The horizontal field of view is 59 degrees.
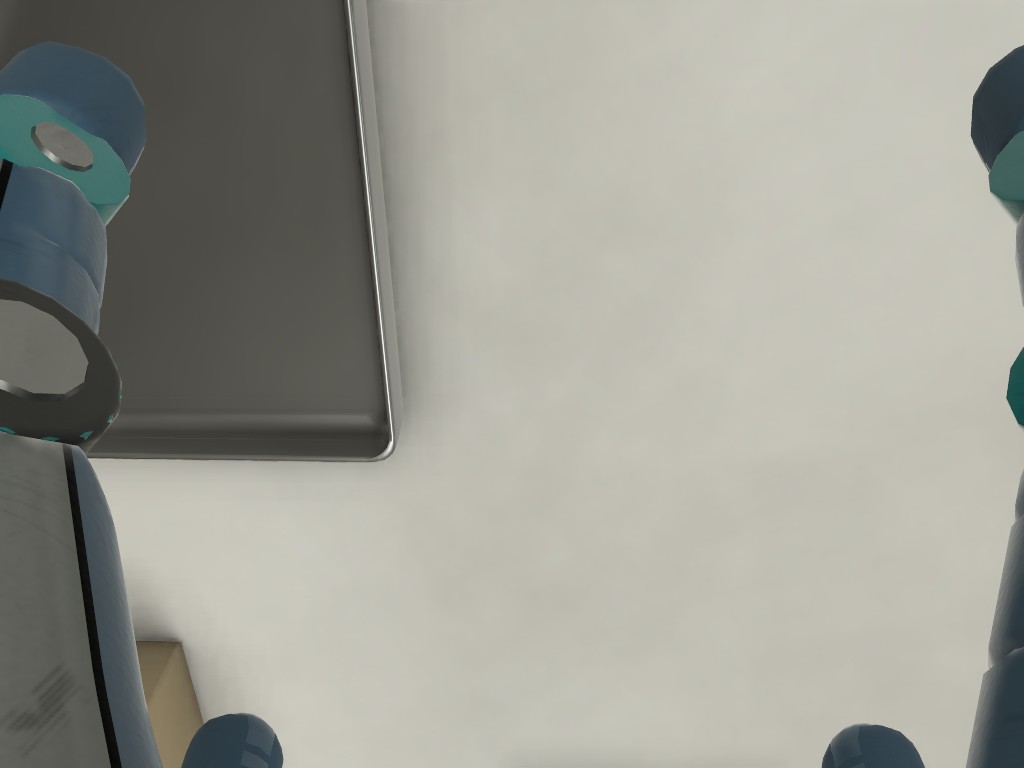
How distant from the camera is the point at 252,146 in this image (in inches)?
11.14

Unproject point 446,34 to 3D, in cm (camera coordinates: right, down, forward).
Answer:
(-1.9, -10.2, 26.6)

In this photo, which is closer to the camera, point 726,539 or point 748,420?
point 748,420

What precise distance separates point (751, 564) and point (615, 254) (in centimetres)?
14.3

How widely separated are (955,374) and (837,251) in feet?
0.21

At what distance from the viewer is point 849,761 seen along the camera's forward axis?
0.14 metres

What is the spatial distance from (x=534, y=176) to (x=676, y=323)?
0.07 m

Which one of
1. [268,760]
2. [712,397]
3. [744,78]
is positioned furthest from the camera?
[712,397]

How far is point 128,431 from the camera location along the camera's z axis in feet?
1.09

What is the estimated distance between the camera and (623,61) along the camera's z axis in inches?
10.53

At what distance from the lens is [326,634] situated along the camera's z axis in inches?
15.37

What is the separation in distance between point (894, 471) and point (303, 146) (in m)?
0.24

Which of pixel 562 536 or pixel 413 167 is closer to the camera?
pixel 413 167

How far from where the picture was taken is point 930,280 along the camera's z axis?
296 millimetres

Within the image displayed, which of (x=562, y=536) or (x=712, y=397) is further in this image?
(x=562, y=536)

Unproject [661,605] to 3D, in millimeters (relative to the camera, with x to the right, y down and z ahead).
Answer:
(61, 91, 372)

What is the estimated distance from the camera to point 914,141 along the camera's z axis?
0.901ft

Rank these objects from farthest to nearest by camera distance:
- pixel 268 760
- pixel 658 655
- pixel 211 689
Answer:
pixel 211 689
pixel 658 655
pixel 268 760

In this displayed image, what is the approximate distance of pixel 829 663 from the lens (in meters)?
0.38

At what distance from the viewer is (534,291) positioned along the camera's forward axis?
1.003 feet

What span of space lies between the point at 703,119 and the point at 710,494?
14.1 cm

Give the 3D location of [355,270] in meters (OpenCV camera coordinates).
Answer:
(-0.052, -0.038, 0.302)

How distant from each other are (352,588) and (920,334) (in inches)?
9.36
